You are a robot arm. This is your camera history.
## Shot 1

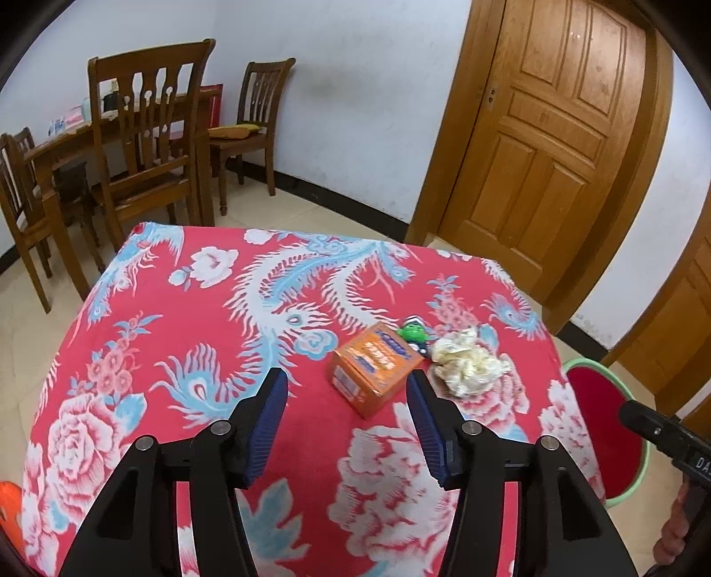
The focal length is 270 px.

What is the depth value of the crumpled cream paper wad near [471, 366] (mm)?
196 millimetres
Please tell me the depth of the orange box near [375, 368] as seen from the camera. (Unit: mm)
175 millimetres
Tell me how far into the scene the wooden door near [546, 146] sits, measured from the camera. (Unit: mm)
920 millimetres
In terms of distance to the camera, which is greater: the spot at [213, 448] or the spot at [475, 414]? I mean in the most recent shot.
the spot at [475, 414]
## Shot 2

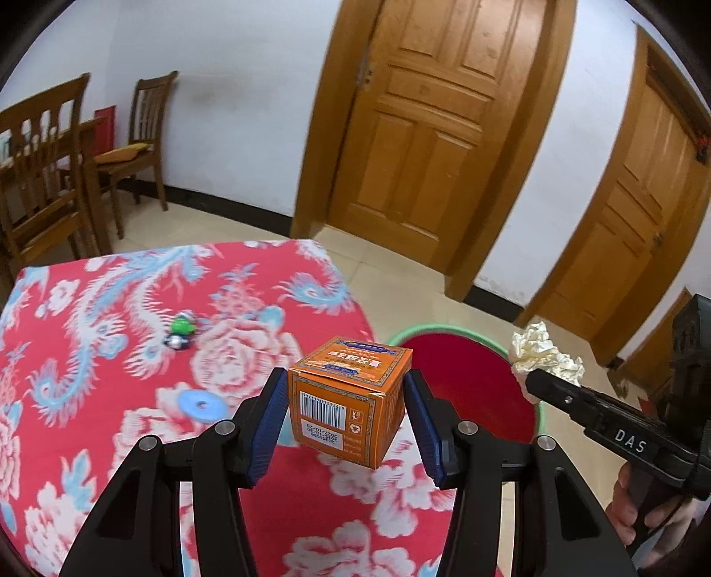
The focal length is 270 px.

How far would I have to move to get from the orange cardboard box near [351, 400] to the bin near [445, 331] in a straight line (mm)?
320 millimetres
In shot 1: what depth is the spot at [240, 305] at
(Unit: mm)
251 millimetres
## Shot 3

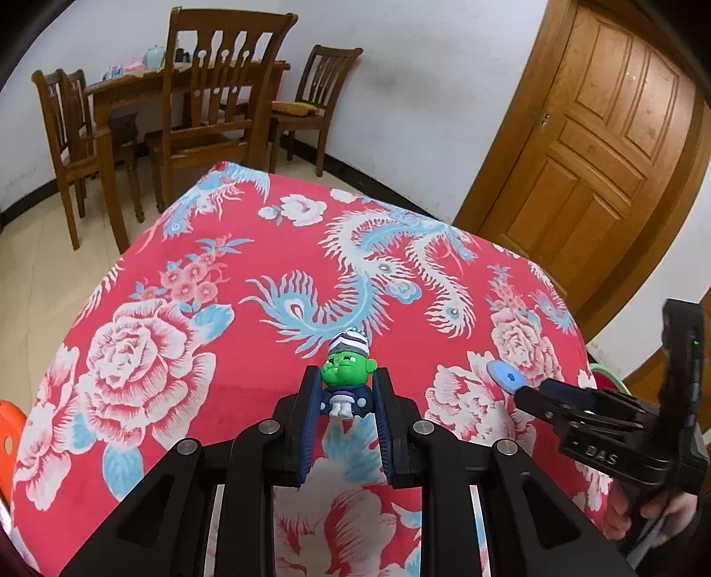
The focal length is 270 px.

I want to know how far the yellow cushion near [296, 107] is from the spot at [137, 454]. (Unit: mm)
1710 millimetres
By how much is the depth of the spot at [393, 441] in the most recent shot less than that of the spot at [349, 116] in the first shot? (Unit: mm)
1136 millimetres
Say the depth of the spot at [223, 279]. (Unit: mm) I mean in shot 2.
324 millimetres
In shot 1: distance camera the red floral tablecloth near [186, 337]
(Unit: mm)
213 millimetres
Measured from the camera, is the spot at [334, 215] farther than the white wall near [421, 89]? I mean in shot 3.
no
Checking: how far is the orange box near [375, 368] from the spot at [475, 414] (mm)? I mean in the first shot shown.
112 millimetres
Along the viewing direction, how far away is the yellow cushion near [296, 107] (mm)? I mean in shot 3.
1277 millimetres
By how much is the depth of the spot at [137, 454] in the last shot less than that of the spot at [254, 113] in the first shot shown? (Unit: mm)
1244 millimetres
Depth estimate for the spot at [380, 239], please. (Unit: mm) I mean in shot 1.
1458 millimetres
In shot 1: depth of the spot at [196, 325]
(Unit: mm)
224 millimetres
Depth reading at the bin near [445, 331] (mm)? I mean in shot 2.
390 millimetres
